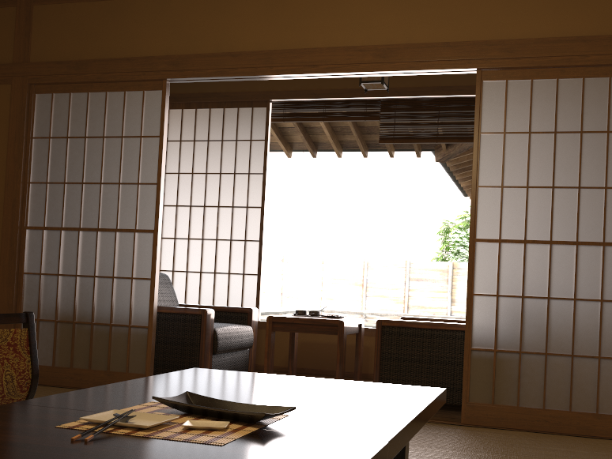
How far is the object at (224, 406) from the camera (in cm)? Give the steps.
Endpoints: (153, 397), (280, 414)
Real size ~ 32.0 cm
Apparent size = sqrt((280 - 153)**2 + (414 - 397)**2) = 128 px
Focal length ~ 700 px
Distance = focal length * real size / apparent size = 700 * 32.0 / 128 = 175.0 cm
